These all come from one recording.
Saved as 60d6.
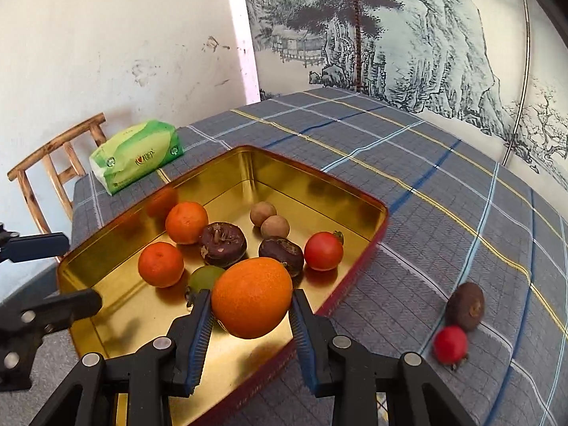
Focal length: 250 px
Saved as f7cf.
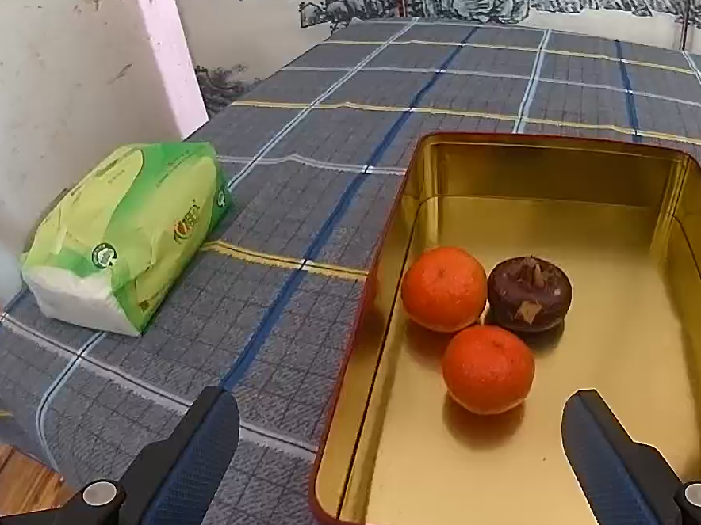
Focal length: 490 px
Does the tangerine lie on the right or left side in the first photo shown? left
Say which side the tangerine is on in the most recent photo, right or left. right
